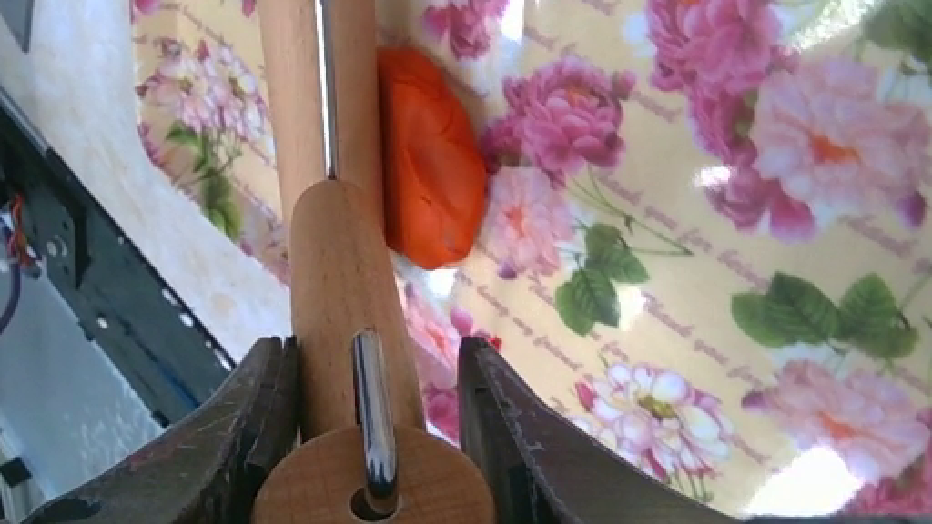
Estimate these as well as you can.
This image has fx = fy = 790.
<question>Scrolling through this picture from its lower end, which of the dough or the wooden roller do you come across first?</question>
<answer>the dough</answer>
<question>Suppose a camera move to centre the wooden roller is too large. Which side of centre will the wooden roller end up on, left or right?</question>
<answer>right</answer>
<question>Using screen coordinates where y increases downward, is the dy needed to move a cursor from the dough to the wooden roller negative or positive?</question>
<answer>negative</answer>
